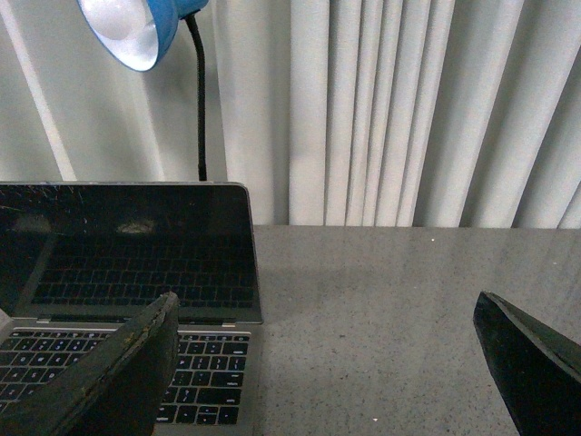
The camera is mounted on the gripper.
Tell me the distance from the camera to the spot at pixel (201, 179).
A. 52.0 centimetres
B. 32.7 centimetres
A.
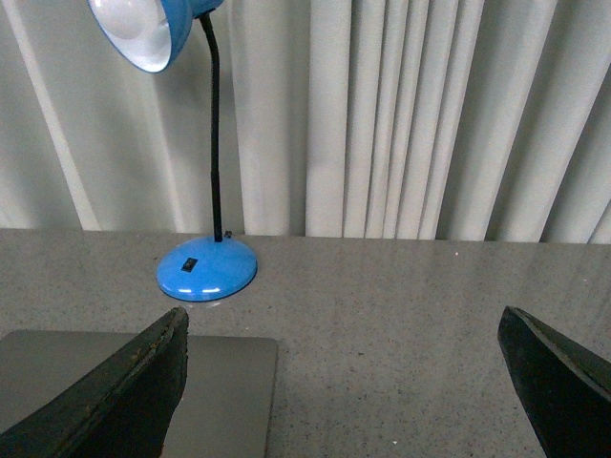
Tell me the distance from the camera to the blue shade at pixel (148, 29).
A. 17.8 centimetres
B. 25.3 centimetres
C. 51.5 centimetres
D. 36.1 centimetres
D.
